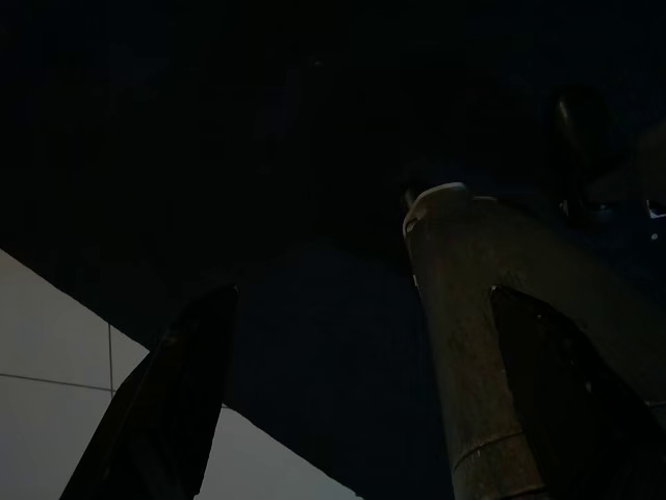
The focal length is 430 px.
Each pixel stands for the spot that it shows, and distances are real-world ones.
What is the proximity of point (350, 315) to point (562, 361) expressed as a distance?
0.53 metres

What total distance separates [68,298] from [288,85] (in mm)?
458

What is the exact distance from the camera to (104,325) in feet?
2.13

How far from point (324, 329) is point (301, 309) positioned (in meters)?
0.04

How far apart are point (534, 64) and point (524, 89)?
0.03m

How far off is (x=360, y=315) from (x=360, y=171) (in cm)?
20.0

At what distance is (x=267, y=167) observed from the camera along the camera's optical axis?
57.5cm

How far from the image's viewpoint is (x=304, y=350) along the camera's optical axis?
2.034 ft

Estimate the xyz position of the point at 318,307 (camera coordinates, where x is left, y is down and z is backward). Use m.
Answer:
(0.025, 0.085, -0.607)

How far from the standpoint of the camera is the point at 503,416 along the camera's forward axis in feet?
0.34

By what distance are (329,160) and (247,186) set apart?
0.12 metres

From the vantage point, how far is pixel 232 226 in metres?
0.59

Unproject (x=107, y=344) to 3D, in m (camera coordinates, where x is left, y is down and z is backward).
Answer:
(0.353, 0.149, -0.656)

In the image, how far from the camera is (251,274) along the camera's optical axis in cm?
60.3

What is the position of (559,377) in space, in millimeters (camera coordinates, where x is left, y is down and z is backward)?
(-41, 24, -79)

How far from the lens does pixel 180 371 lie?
0.07 metres

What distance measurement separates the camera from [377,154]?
563 mm

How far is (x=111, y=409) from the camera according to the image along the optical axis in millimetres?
68
